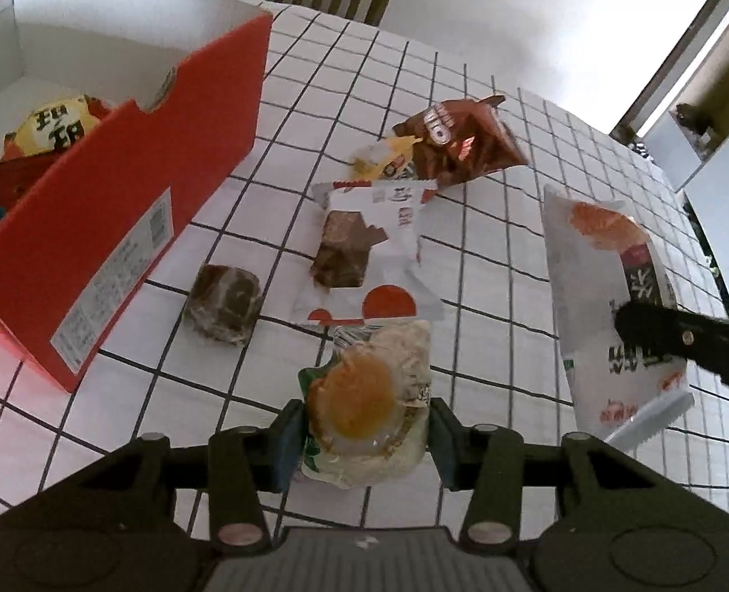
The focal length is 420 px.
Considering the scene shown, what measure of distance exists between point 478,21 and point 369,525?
113.8 centimetres

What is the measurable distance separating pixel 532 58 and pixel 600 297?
1.081 metres

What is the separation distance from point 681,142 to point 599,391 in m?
2.776

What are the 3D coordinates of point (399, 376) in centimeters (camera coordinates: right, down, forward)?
(1.1, 2.5, 12.9)

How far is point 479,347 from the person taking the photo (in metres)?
0.244

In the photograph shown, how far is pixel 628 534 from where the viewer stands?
0.167 feet

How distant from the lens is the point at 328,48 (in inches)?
15.19

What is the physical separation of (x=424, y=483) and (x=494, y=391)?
2.75 inches

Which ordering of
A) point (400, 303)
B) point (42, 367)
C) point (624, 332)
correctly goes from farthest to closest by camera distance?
point (400, 303) > point (624, 332) > point (42, 367)

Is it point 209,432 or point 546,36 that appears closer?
point 209,432

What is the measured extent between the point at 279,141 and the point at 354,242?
0.413ft

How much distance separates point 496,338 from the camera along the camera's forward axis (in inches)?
9.90

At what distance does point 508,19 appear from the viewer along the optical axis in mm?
884

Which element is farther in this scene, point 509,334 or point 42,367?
point 509,334

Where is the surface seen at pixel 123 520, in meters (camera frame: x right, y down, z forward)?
(-0.041, 0.038, 0.056)

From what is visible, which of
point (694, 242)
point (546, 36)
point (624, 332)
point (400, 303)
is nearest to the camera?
point (624, 332)

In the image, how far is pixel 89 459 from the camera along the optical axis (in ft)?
0.500

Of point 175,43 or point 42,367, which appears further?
point 175,43

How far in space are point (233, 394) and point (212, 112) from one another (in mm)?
142

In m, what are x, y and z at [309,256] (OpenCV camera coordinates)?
(-0.032, -0.023, 0.244)

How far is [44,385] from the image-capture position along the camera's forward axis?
0.161 meters

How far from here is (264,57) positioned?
214mm

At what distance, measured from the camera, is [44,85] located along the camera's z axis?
0.846 ft
